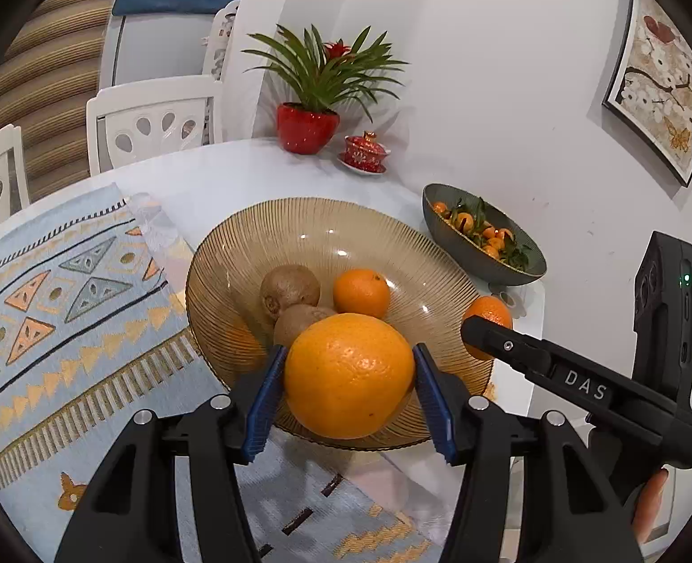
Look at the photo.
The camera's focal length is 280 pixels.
sensor-to-pixel (259, 157) distance	21.3 inches.
sensor-to-pixel (428, 509) distance	6.0 inches.
sensor-to-pixel (116, 272) distance	8.4 inches.
sensor-to-pixel (322, 271) distance	12.2 inches.
sensor-to-pixel (337, 495) distance	5.8 inches.
sensor-to-pixel (146, 213) distance	11.3 inches.
